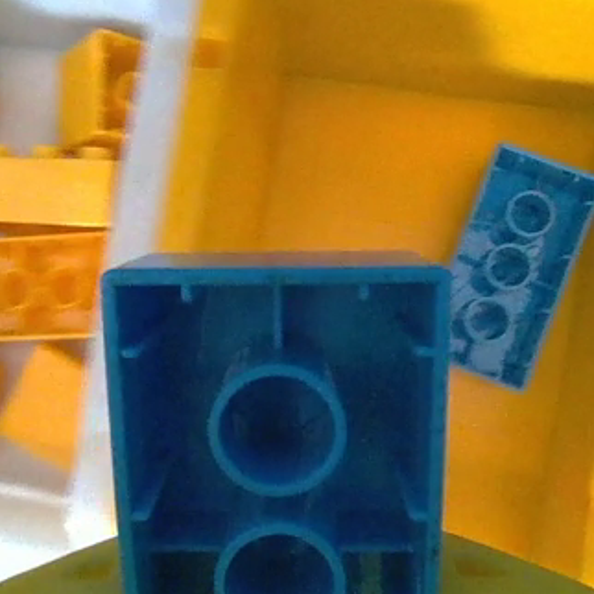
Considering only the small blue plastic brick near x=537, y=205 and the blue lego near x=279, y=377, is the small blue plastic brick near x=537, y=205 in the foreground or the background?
the background

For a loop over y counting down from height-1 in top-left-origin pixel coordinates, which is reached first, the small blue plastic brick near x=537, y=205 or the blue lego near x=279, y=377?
the blue lego

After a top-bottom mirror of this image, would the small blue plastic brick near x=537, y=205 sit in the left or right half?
right

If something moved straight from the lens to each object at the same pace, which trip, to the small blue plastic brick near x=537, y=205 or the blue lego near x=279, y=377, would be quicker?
the blue lego

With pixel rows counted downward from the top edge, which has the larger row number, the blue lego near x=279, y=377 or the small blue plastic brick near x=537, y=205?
the blue lego

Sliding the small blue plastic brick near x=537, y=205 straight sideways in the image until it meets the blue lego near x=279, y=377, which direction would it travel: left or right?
left

